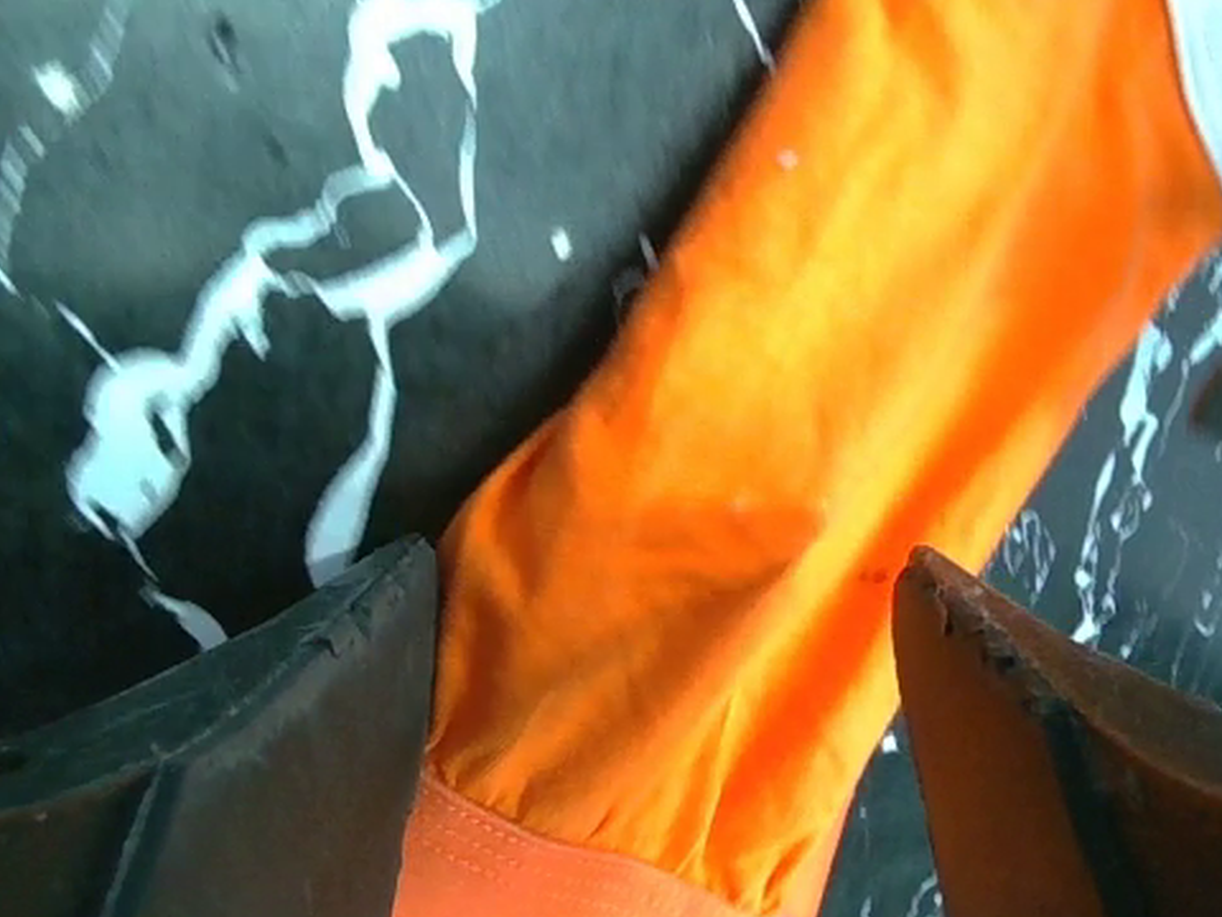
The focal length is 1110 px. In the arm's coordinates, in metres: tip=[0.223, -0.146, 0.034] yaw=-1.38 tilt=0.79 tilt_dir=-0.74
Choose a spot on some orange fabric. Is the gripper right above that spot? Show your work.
Orange fabric: pixel (958, 215)
Going straight down, the gripper lands at: (655, 556)
Gap right in the image ≈ 0.057 m
Gap up in the image ≈ 0.038 m
Image right, in the arm's axes = (cos(yaw), sin(yaw)) = (cos(-1.38), sin(-1.38)) = (0.190, -0.982)
Image up, in the arm's axes = (-sin(yaw), cos(yaw)) = (0.982, 0.190)
Move = gap right × image right + gap up × image up = 0.057 × (0.190, -0.982) + 0.038 × (0.982, 0.190) = (0.048, -0.049) m
Target = tip + move = (0.223, -0.146) + (0.048, -0.049) = (0.271, -0.195) m
Distance to move = √(0.048² + (-0.049)²) = 0.069 m
Lined up (within 0.02 m)? 0.069 ≥ 0.02, so no
